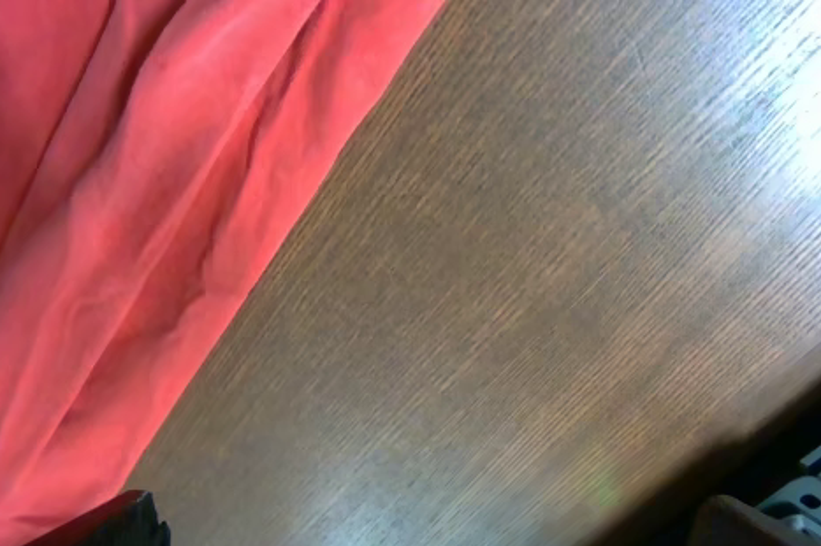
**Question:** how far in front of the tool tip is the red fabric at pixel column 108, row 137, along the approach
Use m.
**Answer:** I'd say 0.129 m.

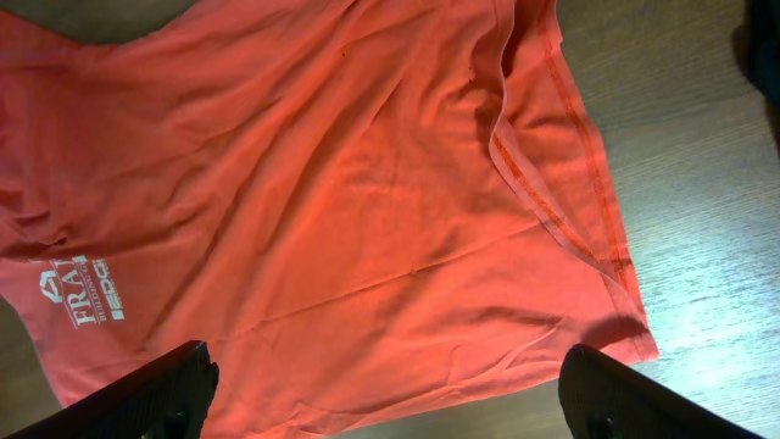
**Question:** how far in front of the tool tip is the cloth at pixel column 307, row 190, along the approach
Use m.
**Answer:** I'd say 0.271 m.

